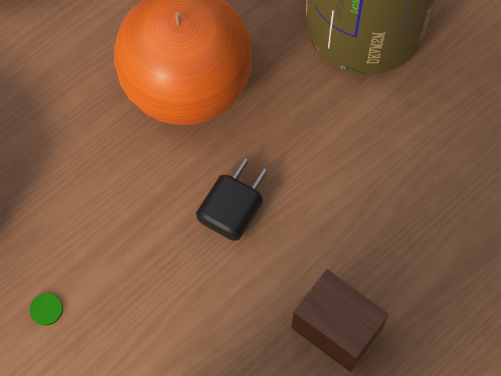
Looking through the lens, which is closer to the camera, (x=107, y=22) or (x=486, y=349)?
(x=486, y=349)

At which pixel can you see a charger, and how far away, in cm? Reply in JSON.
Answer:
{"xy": [231, 204], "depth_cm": 59.5}

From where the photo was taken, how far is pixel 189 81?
572mm

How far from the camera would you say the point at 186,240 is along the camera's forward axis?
60.4cm

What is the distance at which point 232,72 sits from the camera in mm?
583

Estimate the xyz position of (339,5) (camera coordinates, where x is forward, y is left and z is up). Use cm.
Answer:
(57.6, -4.9, 10.0)

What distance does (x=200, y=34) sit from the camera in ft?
1.88

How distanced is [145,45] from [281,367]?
0.626 feet

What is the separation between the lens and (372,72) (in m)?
0.63

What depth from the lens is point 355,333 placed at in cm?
54.7

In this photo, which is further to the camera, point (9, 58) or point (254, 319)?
point (9, 58)

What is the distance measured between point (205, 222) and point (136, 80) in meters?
0.09

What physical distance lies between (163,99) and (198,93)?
2.0cm

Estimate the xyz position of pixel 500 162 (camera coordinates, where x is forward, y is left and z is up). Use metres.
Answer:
(0.620, -0.148, 0.015)

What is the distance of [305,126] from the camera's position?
2.066 ft

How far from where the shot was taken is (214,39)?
1.882ft
